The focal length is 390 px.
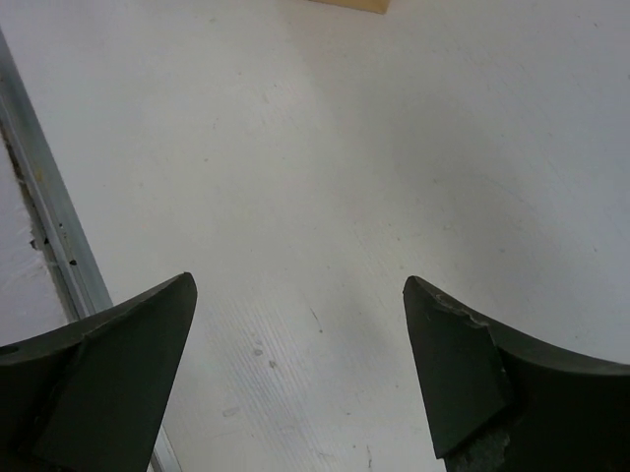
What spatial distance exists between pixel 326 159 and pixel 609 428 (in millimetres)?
303

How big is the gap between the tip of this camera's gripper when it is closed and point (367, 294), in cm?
17.3

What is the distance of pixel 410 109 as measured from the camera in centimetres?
33.4

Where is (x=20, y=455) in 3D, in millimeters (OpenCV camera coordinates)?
(-51, 37, 66)

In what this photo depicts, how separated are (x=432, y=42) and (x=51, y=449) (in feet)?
1.242

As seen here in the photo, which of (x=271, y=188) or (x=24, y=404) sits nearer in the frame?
(x=24, y=404)

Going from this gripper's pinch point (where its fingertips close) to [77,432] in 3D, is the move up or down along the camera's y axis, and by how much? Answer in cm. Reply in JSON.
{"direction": "down", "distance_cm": 2.2}

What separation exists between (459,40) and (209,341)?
1.118 ft

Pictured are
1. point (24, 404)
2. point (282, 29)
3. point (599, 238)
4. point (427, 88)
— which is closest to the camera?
point (24, 404)

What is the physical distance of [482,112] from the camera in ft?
1.065

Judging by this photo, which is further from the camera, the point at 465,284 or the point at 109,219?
the point at 109,219

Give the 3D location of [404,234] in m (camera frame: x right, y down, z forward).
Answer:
(0.073, -0.006, 0.317)

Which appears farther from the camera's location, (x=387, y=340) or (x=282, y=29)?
(x=282, y=29)

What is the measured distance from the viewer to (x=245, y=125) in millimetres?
353

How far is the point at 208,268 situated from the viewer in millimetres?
335

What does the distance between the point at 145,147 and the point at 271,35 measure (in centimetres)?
16.0

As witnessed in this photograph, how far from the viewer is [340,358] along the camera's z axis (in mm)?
308

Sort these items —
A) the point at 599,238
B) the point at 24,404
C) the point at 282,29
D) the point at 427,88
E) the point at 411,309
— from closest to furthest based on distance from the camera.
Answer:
the point at 24,404
the point at 411,309
the point at 599,238
the point at 427,88
the point at 282,29

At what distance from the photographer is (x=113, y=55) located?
386 millimetres

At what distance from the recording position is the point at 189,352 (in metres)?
0.325

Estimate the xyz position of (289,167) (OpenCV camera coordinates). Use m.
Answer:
(-0.022, -0.065, 0.340)

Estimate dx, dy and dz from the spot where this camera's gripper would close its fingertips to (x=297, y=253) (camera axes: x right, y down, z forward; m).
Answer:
(-0.009, -0.007, 0.177)

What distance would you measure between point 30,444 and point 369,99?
332mm

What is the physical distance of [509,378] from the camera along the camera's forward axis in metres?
0.070

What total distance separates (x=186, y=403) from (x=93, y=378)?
266 millimetres

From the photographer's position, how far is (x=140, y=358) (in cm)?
10.3

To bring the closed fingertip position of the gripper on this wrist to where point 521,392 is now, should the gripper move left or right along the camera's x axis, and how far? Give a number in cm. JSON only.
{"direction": "right", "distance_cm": 4.2}
